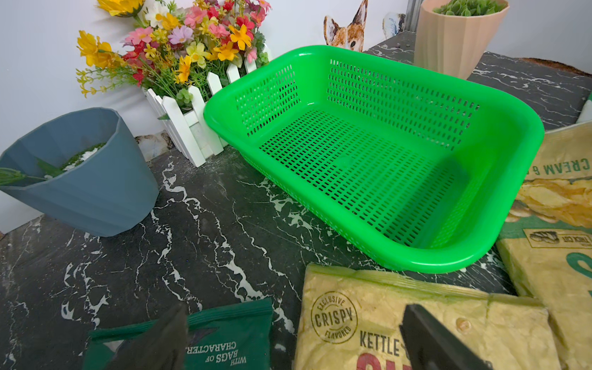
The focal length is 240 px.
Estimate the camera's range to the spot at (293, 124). I'd say 0.45 m.
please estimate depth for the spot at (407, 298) 0.23 m.
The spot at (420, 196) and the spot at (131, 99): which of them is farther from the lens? The spot at (131, 99) sits farther back.
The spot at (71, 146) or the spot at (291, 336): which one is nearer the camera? Should be the spot at (291, 336).
